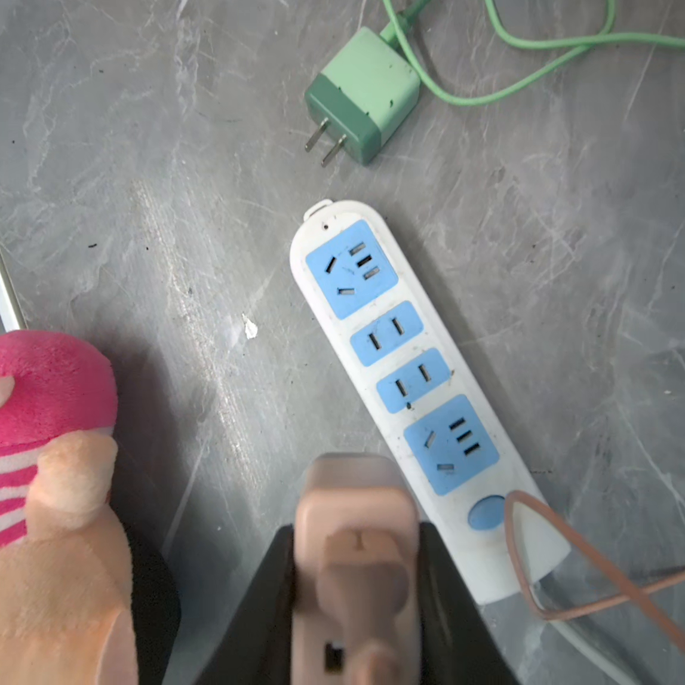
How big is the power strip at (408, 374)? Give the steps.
Actual size ~ 17.3 cm
Opposite edges: (313, 207), (505, 542)
Size in the image = sqrt((505 - 313)**2 + (542 - 207)**2) = 386 px
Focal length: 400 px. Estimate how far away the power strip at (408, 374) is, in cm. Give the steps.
Depth = focal length * actual size / size in the image = 400 * 17.3 / 386 = 17.9 cm
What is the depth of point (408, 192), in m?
0.220
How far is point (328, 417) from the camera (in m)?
0.221
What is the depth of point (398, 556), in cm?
7.8
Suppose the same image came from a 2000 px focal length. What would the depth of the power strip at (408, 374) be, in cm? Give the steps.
Depth = focal length * actual size / size in the image = 2000 * 17.3 / 386 = 89.6 cm
